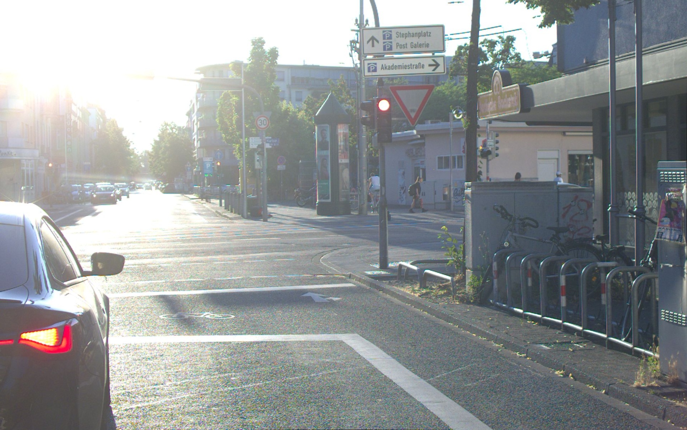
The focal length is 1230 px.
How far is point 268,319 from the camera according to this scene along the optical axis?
46.5ft

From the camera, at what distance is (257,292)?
17.8m

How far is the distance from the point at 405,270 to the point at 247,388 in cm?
1233

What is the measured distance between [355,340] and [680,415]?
4674mm

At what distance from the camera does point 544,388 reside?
940 centimetres

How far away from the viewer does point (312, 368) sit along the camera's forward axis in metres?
10.5

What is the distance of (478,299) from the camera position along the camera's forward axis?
15.2 meters

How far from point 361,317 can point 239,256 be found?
39.3 feet

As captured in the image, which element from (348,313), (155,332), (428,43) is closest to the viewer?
(155,332)

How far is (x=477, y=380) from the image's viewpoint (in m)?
9.79

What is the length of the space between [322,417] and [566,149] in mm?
51655

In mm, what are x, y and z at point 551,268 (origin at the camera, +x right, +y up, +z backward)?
(2482, -673, -14446)

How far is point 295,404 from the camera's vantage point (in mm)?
8652

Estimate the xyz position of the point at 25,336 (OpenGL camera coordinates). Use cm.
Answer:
(-121, -48, -469)

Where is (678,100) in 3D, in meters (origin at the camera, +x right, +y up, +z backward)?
(5.68, 1.85, -20.67)

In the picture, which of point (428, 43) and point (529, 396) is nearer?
point (529, 396)

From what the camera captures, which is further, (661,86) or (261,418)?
(661,86)

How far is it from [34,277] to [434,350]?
6.83m

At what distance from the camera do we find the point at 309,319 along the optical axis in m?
14.3

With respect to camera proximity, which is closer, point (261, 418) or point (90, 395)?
point (90, 395)

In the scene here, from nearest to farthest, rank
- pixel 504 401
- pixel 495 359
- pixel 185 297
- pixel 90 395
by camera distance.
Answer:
pixel 90 395
pixel 504 401
pixel 495 359
pixel 185 297

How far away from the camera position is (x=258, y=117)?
60.1 meters

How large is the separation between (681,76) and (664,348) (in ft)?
21.7
